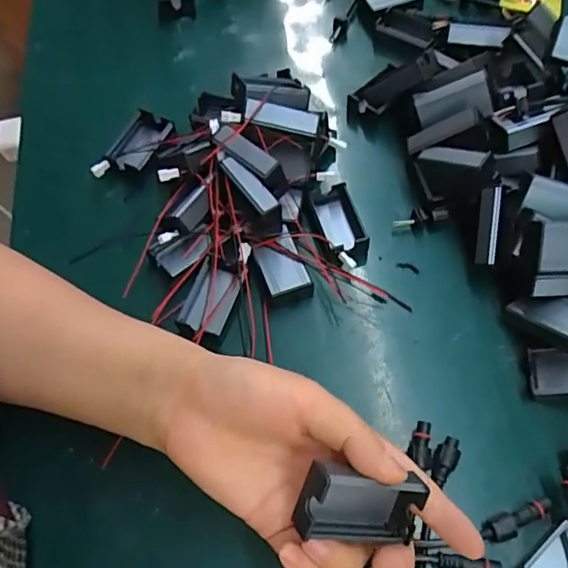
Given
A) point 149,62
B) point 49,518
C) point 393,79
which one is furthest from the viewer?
point 149,62

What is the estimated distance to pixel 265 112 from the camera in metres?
0.366

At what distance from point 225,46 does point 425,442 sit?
1.231ft

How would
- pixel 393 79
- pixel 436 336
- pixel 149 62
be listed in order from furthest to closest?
pixel 149 62 → pixel 393 79 → pixel 436 336

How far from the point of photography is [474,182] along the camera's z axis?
0.366 meters

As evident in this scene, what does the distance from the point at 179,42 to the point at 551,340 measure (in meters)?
0.392

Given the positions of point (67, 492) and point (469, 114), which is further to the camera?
point (469, 114)

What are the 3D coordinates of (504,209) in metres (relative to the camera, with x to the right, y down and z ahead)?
(0.143, -0.047, 0.341)

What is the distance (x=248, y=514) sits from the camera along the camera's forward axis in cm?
23.8

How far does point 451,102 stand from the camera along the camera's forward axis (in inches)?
14.78

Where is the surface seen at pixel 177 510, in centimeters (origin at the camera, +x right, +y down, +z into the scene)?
(-5.9, 12.6, 28.8)

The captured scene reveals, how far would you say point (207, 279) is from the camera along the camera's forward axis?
1.169ft

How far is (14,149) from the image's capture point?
53.0 cm

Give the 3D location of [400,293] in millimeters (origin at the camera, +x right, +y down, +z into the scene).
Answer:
(79, 8, 356)

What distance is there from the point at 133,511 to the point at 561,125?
348 mm

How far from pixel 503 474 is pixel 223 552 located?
6.49 inches

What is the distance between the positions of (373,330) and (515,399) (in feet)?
0.320

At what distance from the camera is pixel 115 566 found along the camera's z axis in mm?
276

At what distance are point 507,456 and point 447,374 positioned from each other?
0.196 ft

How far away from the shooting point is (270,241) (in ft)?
1.160

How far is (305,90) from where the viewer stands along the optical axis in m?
0.414

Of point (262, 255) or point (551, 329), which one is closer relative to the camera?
point (551, 329)

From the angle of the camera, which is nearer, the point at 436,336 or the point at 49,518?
the point at 49,518
